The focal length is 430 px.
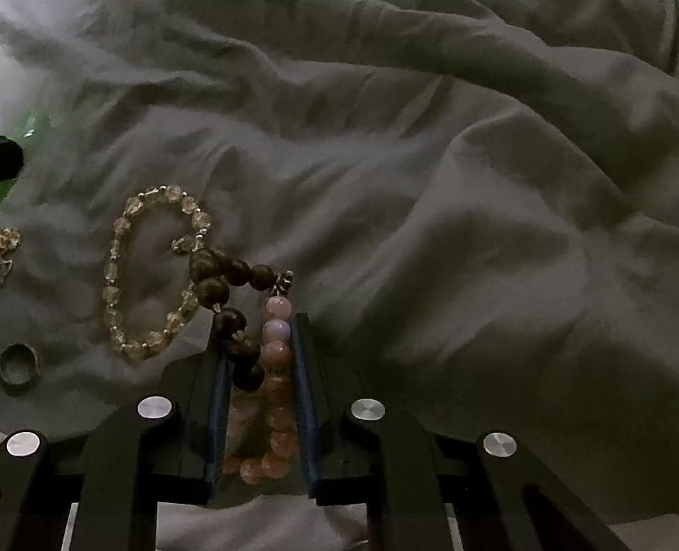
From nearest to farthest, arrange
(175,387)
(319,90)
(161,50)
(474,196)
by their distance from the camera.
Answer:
1. (175,387)
2. (474,196)
3. (319,90)
4. (161,50)

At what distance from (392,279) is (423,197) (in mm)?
34

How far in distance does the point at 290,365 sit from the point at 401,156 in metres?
0.10

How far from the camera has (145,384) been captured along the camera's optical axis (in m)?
0.14

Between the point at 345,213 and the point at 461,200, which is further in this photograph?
the point at 345,213

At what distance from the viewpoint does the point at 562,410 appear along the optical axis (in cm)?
11.1

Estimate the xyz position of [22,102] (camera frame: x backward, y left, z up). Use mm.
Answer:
(-209, 205, 111)

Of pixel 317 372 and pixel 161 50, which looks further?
pixel 161 50

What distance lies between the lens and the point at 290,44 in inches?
7.76

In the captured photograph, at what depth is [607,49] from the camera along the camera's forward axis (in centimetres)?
19.7

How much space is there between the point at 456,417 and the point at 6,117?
0.30 meters

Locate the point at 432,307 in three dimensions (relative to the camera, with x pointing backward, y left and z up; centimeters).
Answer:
(-12.6, -2.8, -1.0)

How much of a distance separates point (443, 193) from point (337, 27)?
0.11 metres

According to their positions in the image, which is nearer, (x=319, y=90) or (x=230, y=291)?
(x=230, y=291)

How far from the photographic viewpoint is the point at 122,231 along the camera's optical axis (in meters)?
0.17

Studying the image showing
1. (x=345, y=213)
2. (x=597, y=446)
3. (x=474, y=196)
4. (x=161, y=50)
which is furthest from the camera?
(x=161, y=50)

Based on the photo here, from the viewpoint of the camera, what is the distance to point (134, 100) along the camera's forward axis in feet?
0.63

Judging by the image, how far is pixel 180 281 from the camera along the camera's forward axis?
16.1cm

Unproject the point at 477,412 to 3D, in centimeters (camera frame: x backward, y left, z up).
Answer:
(-11.7, -4.1, -4.0)

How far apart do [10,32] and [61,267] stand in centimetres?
22.5

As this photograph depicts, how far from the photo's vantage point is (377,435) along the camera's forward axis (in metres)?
0.08

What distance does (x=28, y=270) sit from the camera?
0.17 m

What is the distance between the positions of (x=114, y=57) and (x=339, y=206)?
0.572 ft
